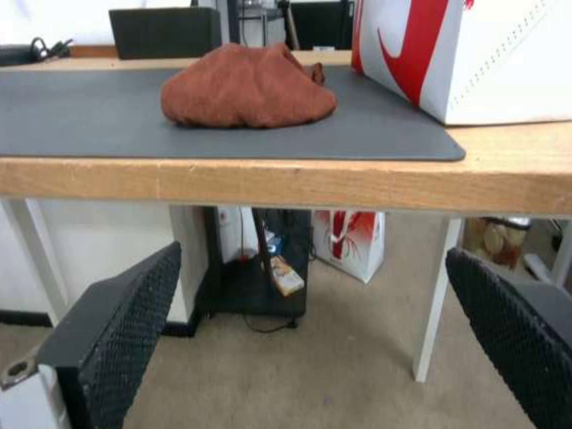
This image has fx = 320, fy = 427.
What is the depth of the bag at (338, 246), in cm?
140.5
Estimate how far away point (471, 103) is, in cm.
26.9
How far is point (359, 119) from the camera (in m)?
0.29
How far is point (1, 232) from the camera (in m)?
1.15
